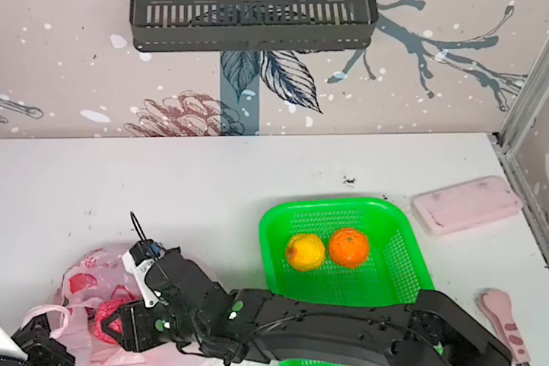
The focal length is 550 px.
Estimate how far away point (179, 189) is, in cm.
118.1
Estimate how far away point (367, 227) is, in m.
1.02
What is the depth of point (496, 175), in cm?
118.7
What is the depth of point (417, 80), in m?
1.20
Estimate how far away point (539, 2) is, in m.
1.06
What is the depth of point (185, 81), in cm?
119.2
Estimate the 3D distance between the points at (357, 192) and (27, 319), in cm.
71.6
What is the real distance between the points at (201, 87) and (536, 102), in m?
0.72
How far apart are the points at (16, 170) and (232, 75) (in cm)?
50.9
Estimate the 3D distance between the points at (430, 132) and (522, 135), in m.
0.20
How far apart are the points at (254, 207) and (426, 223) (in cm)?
33.9
